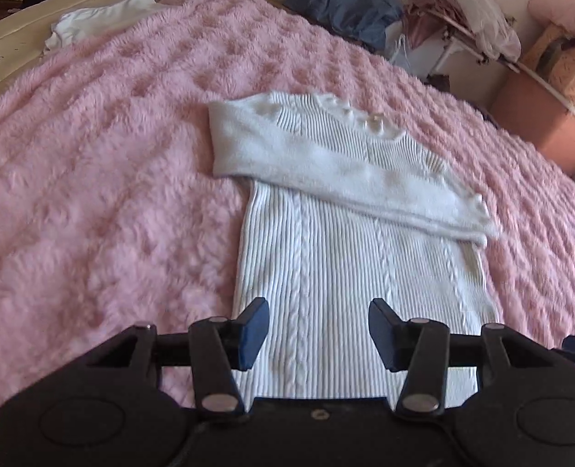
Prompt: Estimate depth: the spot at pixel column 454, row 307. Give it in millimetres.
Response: Around 341 mm.

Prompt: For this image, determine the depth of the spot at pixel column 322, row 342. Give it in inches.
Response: Around 10.5 in.

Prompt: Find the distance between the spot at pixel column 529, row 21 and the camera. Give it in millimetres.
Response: Around 1296 mm.

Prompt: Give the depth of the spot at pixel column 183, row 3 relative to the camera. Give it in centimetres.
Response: Around 57.9 cm.

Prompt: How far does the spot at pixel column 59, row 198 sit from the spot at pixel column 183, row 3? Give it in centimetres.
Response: Around 55.6 cm.

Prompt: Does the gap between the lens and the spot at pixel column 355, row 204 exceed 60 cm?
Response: No.

